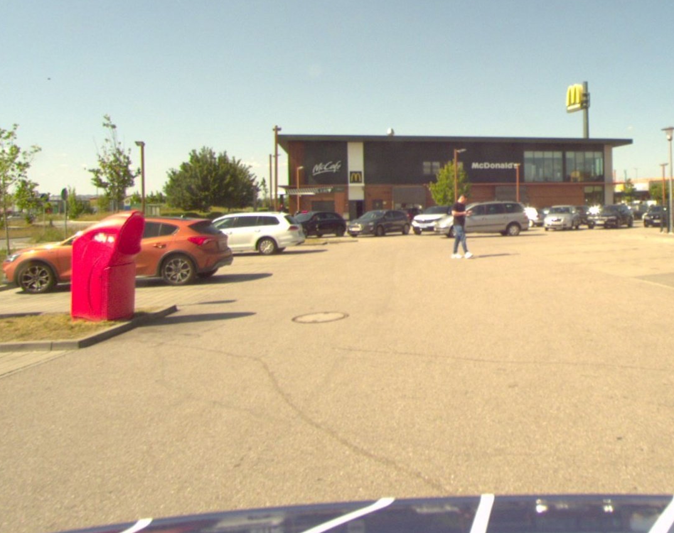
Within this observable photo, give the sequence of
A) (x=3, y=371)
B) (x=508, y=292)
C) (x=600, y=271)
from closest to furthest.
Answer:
(x=3, y=371), (x=508, y=292), (x=600, y=271)

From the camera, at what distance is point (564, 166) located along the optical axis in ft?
208

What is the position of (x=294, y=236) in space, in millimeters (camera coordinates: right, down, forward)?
(-1234, -1072, 20659)

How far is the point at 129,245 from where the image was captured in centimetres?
909

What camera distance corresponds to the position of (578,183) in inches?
2502

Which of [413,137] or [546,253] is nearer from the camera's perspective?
[546,253]

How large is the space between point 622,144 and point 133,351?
67.5 metres

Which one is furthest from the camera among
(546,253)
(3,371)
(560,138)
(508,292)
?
(560,138)

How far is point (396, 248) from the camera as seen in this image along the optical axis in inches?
848

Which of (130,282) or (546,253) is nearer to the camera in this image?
(130,282)

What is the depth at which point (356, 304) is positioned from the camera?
1008 cm

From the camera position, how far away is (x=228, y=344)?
7.93m

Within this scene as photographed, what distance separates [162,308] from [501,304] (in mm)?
6024

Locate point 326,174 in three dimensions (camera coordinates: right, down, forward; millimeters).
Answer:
(-689, -9955, 63717)

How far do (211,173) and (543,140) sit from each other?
118 ft

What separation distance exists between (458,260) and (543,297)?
649 cm

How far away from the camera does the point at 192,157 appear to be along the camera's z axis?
161 ft

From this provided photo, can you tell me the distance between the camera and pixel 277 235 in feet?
67.6

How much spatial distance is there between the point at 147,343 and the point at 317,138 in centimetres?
5496

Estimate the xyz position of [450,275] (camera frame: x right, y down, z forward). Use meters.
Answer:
(2.63, 0.22, 12.87)

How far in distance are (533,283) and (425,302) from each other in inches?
104

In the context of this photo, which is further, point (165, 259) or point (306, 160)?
point (306, 160)

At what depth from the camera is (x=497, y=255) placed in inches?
665
